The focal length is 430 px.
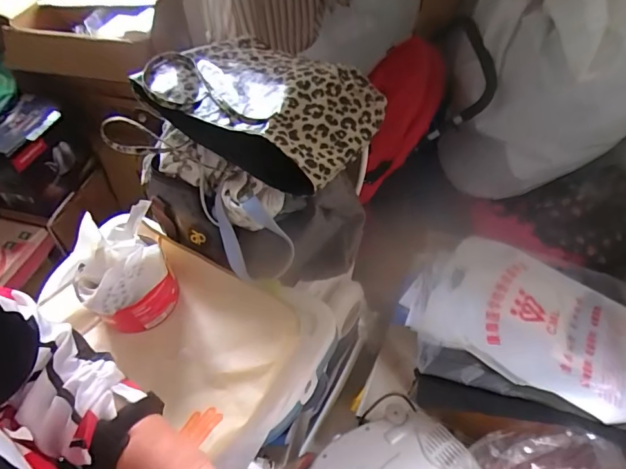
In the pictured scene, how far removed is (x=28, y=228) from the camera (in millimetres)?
1608

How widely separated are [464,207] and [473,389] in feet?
1.82

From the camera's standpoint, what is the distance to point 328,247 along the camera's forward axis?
2.620 ft

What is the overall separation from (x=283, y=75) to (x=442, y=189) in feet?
2.33

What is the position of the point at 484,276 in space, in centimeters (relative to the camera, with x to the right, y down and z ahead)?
(38.7, 9.4, 97.9)

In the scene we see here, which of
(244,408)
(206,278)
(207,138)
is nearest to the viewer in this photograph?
(244,408)

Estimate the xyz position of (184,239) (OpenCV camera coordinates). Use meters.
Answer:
(-0.227, 0.009, 0.769)

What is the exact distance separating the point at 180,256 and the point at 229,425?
0.32 m

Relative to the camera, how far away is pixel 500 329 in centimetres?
89.3

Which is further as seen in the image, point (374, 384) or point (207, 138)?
point (374, 384)

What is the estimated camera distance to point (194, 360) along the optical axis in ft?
2.30

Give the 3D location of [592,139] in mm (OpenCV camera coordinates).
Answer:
(613, -208, 952)

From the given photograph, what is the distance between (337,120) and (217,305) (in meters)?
0.37

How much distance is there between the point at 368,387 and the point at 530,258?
1.758 feet

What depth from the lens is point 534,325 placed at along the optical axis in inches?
35.48

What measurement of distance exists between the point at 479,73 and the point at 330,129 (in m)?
0.55

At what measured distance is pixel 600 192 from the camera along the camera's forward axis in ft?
3.64

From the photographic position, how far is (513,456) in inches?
32.17

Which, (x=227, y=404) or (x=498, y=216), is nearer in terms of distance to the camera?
(x=227, y=404)

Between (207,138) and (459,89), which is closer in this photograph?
(207,138)

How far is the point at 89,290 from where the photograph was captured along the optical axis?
0.66 m

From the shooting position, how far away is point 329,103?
69.2 cm

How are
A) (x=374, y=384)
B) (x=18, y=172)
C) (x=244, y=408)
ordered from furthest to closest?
(x=18, y=172) → (x=374, y=384) → (x=244, y=408)
